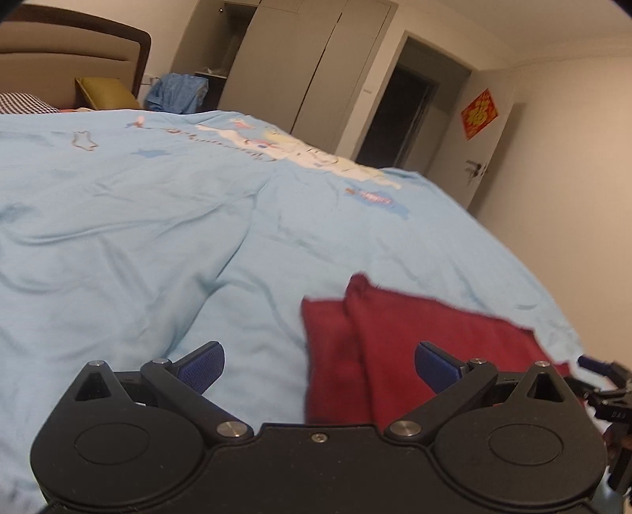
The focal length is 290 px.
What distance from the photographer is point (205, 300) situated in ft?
0.793

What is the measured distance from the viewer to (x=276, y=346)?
0.238 meters

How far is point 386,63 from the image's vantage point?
2.485 meters

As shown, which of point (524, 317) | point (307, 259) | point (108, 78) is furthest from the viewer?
point (108, 78)

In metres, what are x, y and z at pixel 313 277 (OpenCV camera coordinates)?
(-0.014, 0.005, 0.363)

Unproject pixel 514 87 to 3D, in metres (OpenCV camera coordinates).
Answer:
(1.642, -1.609, 1.786)

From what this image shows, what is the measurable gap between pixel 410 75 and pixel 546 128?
2.657 meters

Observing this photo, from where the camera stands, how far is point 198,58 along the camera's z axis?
2.502m

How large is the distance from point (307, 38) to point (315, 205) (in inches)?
114.13

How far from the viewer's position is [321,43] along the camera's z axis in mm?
2404

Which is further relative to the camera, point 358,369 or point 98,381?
point 358,369

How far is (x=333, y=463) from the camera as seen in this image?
2.11 inches

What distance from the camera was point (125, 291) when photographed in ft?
0.651

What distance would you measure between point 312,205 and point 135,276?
463 millimetres

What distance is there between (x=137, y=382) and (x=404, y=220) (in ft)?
2.679

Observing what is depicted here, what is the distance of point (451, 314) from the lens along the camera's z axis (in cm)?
38.6

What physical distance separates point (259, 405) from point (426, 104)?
4.911 meters

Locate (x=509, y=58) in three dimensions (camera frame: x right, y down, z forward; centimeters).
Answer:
(217.8, -253.4, 227.3)

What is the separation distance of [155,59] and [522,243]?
11.874 ft

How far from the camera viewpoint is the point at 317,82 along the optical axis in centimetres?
260.9

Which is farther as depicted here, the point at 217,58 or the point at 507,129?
the point at 217,58

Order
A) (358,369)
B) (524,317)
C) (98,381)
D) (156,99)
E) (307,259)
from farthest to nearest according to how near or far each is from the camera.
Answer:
(156,99) > (524,317) > (307,259) > (358,369) > (98,381)

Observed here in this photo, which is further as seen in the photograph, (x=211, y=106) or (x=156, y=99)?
(x=211, y=106)
